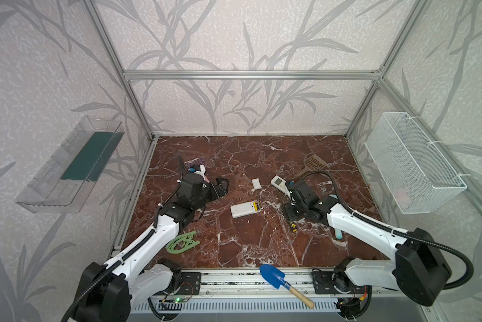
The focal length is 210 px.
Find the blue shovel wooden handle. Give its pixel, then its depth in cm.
(275, 276), 76.8 cm
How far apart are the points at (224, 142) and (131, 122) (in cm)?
50.4
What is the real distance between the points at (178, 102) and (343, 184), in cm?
95.3
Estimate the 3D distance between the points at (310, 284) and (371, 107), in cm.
89.9
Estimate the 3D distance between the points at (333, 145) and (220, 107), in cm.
68.8
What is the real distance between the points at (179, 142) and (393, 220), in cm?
114.2
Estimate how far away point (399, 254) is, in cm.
41.9
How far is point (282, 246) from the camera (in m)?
0.845
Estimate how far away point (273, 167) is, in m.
1.106
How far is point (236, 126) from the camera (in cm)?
124.9
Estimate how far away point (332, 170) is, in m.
1.093
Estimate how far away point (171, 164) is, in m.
1.118
